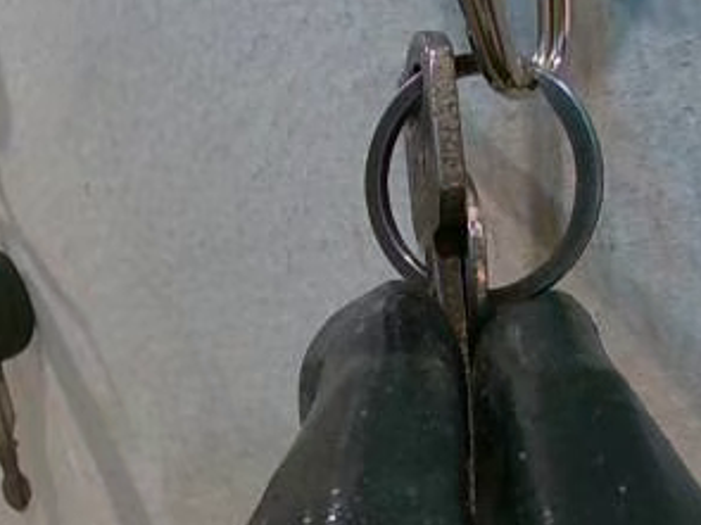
Operator: Say whether the point at (685, 13) is located less than 7 centimetres from the camera that shot this. Reply YES or NO.
Robot: NO.
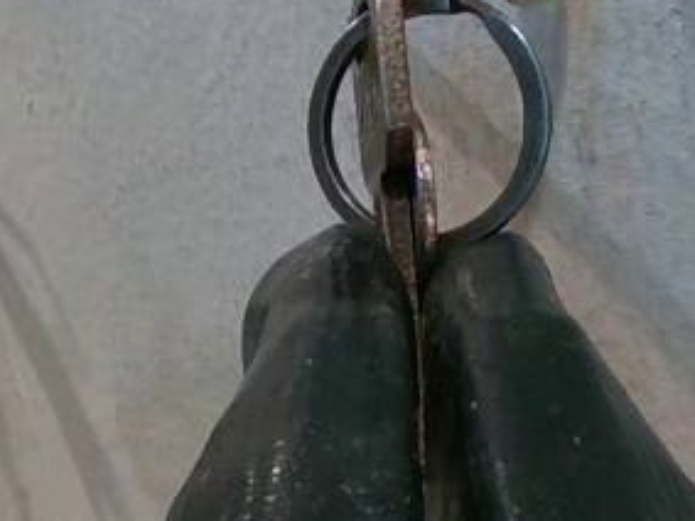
Operator: Say whether the point at (163, 143) is located less than 30 centimetres from the camera that shot this. Reply YES or NO.
Robot: YES.
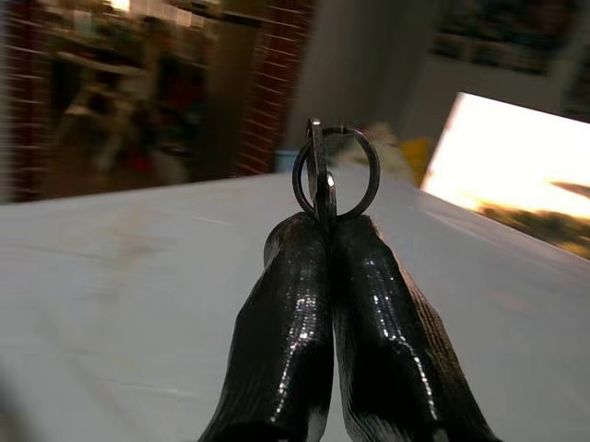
Operator: Say whether the point at (26, 28) is located less than 40 centimetres from the camera that shot this. Reply YES or NO.
Robot: NO.
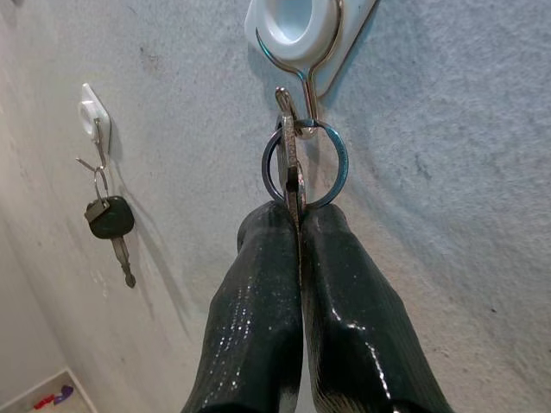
Operator: Say whether the keys located at (292, 176) is located less than 6 centimetres from the camera that shot this. Reply YES or NO.
Robot: NO.
